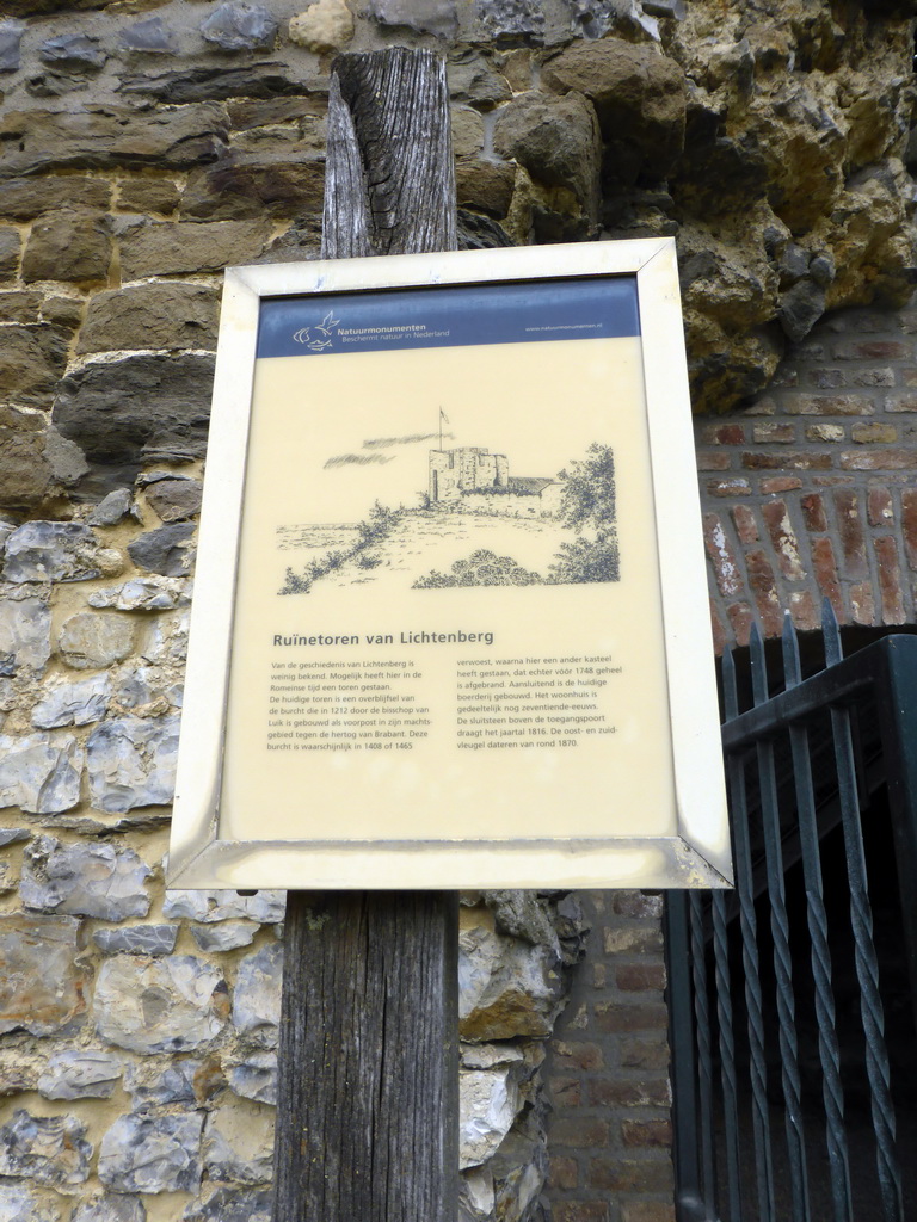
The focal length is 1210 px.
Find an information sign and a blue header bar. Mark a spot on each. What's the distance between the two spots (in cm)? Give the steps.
Information sign: pixel (454, 582), depth: about 97.7 cm
Blue header bar: pixel (451, 316), depth: about 105.6 cm
Gap across the image: about 23.4 cm
Depth gap = 105.6 - 97.7 = 7.9 cm
Total distance = sqrt(gap across the image^2 + depth gap^2) = sqrt(23.4^2 + 7.9^2) = 24.7 cm
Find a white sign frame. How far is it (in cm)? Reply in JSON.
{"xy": [676, 605], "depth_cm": 96.0}
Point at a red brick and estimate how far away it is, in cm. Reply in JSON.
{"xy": [785, 460], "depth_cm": 232.7}
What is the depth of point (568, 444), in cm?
101.6
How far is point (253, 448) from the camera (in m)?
1.041
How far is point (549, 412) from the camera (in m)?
1.025
